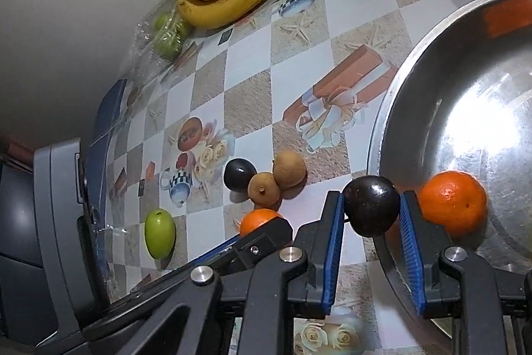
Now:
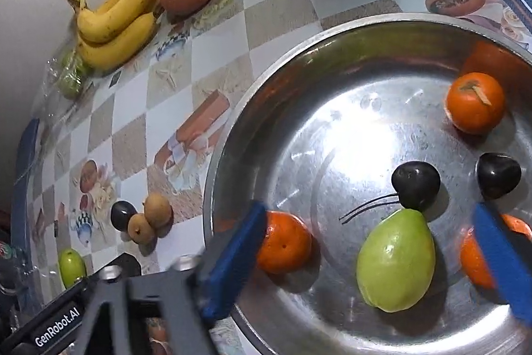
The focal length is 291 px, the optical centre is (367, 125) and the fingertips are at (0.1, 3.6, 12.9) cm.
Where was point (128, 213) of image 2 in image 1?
[247, 172]
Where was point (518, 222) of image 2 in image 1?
out of view
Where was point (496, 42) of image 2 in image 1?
out of view
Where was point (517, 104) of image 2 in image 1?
out of view
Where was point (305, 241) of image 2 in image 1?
[484, 202]
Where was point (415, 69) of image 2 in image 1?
out of view
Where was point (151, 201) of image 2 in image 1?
[284, 159]
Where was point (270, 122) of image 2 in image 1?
[439, 78]
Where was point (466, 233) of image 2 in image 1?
out of view
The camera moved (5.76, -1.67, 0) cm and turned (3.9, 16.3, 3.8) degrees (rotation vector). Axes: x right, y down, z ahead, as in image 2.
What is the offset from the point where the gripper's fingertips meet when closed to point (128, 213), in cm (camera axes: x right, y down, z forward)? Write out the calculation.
Same point in image 1: (247, 172)
Lens distortion: too large to triangulate
Estimated depth ≈ 18.0 cm
Right of the camera ≈ -20.8 cm
Down from the camera ≈ 7.6 cm
From the fingertips = (right, down, depth) − fingertips = (-20.8, 7.6, 18.0) − (0.1, 3.6, 12.9) = (-20.9, 4.0, 5.1) cm
Is that point where the fingertips would close? no
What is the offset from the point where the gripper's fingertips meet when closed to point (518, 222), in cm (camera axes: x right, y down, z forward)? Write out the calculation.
Same point in image 1: out of view, so can't triangulate
Estimated depth ≈ 12.9 cm
Right of the camera ≈ 7.7 cm
Down from the camera ≈ 5.0 cm
From the fingertips = (right, down, depth) − fingertips = (7.7, 5.0, 12.9) − (0.1, 3.6, 12.9) = (7.6, 1.4, 0.0) cm
Is that point where the fingertips would close? no
